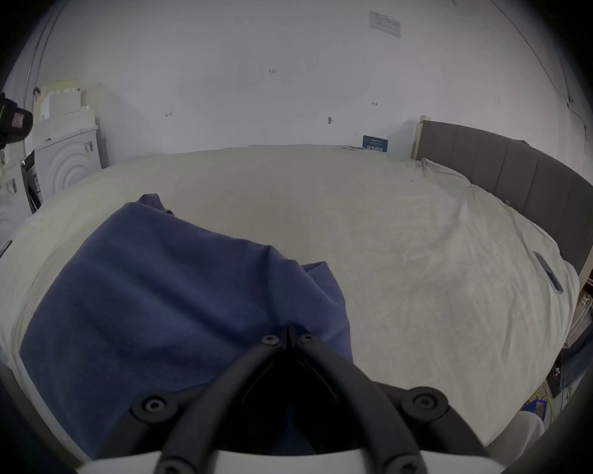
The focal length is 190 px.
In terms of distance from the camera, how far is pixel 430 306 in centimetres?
14.6

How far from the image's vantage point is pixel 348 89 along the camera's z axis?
86.5 centimetres

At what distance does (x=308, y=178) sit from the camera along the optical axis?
0.40m

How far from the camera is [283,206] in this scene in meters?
0.28

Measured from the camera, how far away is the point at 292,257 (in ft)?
0.63

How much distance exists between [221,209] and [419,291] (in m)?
0.27

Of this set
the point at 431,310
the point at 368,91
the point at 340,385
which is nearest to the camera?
the point at 340,385

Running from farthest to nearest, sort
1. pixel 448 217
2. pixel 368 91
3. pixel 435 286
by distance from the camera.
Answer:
pixel 368 91 → pixel 448 217 → pixel 435 286

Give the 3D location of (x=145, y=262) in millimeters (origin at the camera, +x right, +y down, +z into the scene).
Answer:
(-105, 17, 105)

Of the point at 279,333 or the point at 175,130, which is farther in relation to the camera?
the point at 175,130

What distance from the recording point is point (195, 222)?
0.23m

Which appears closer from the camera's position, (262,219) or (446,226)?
(262,219)

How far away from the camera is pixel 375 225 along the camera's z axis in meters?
0.26

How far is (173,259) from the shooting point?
0.11 m

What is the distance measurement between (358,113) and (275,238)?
3.652ft

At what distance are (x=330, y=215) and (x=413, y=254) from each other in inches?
4.97

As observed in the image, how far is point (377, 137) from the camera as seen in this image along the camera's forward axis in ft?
3.38

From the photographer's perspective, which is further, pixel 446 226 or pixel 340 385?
pixel 446 226

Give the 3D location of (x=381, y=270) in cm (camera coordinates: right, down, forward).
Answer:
(9.0, 3.5, 18.6)

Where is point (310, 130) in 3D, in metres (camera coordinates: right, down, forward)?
(0.085, -0.618, 0.997)

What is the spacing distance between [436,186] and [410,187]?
0.509 ft

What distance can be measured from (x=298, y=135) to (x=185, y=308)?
1108mm

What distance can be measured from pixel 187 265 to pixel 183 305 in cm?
2.7
